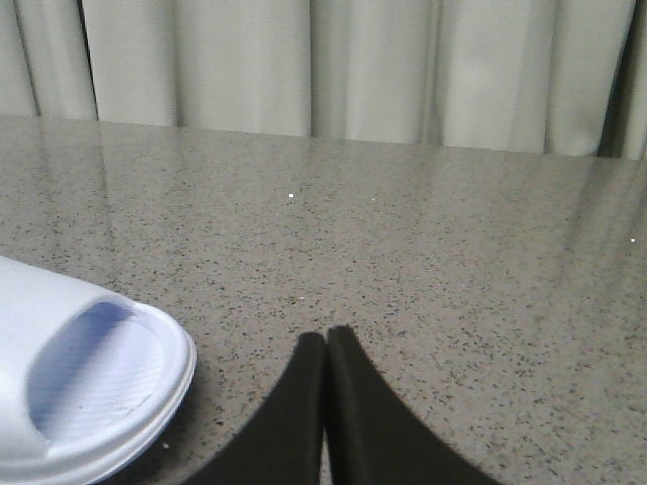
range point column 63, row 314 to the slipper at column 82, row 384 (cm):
2.7
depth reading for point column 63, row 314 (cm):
19.1
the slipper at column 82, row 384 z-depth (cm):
18.9
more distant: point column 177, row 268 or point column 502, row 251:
point column 502, row 251
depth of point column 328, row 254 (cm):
33.7
